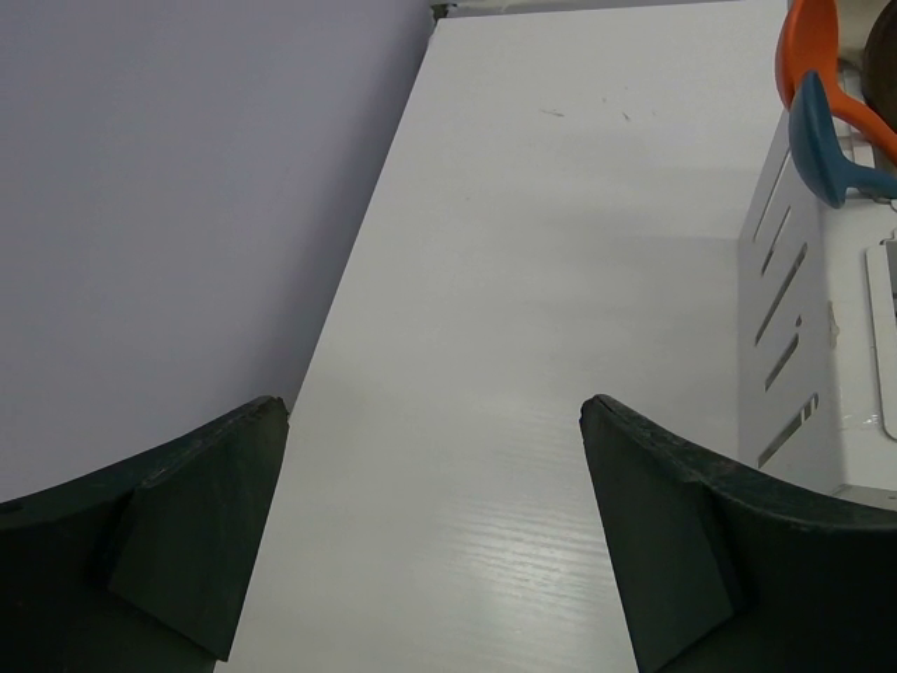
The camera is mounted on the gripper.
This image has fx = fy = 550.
Q: Is it true that advancing the gripper 160 mm would make its fingertips overshoot the orange spoon at column 808, row 41?
A: Yes.
Q: Image question: is the blue spoon at column 830, row 174 up or down from the orange spoon at column 808, row 41?
A: down
Q: If I jog the gripper right, will it be heading toward the blue spoon at column 830, row 174?
A: Yes.
Q: Gripper needs clearance from the orange spoon at column 808, row 41. Right or left?
A: left
